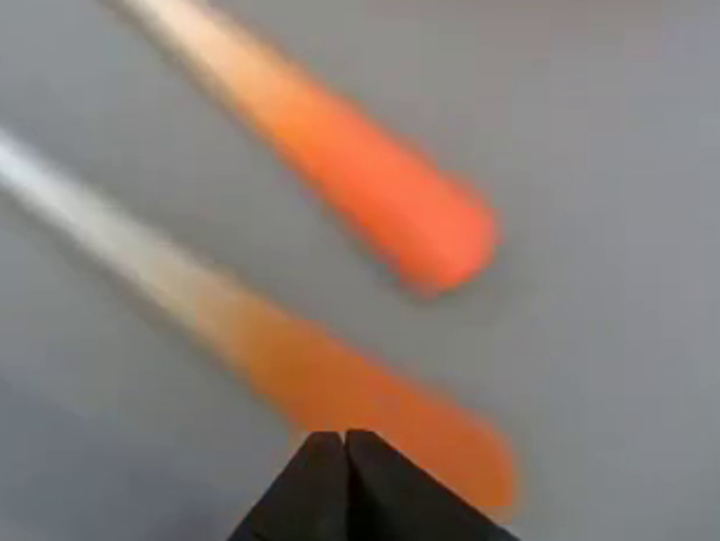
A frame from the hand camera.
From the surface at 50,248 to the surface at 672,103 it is 0.108 m.
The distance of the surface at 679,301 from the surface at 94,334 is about 0.102 m.
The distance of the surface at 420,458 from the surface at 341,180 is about 0.049 m.
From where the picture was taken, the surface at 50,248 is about 0.117 m away.
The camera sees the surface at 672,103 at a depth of 0.139 m.
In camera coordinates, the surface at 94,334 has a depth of 0.119 m.
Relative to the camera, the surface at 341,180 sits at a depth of 0.126 m.
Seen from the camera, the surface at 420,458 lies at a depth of 0.130 m.
